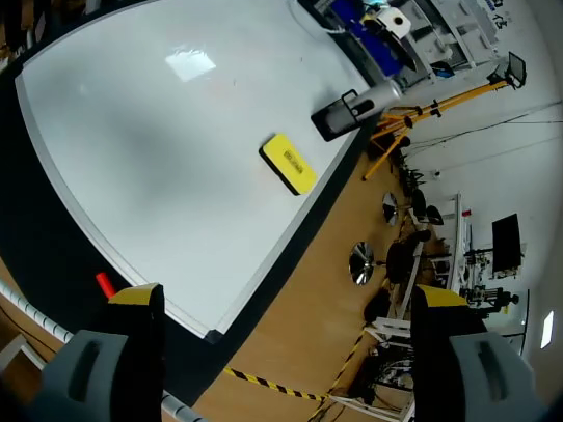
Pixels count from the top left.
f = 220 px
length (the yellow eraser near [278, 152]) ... 0.110 meters
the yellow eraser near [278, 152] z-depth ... 0.361 meters
